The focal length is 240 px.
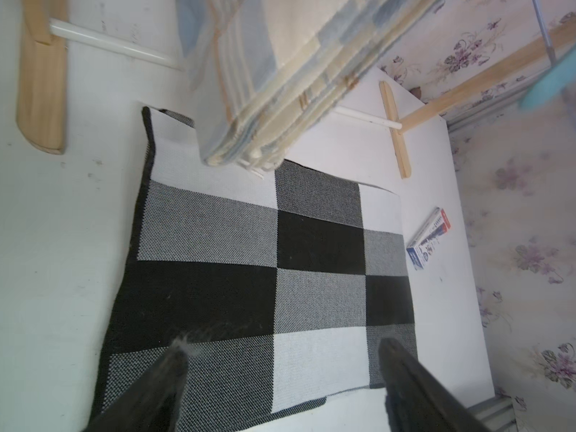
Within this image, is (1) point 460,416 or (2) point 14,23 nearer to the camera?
(1) point 460,416

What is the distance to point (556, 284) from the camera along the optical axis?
587 millimetres

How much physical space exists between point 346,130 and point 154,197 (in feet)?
1.18

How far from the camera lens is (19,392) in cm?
17.9

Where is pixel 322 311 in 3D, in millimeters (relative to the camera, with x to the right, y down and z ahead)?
(47, 123, 335)

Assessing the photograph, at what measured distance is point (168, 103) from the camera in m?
0.28

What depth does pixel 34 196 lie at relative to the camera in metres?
0.20

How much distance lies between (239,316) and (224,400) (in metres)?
0.07

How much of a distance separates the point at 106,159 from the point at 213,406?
0.823ft

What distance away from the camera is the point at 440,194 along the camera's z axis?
63.1 cm

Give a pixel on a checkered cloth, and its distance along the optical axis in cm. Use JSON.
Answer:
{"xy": [207, 231], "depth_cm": 27.0}

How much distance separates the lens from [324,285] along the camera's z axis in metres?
0.35

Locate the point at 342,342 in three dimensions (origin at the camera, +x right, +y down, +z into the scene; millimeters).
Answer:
(76, 166, 342)

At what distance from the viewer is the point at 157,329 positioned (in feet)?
0.74

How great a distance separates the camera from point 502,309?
0.66 meters

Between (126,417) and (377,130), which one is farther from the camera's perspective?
(377,130)

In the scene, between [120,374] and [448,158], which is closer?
[120,374]

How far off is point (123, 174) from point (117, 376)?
6.75 inches
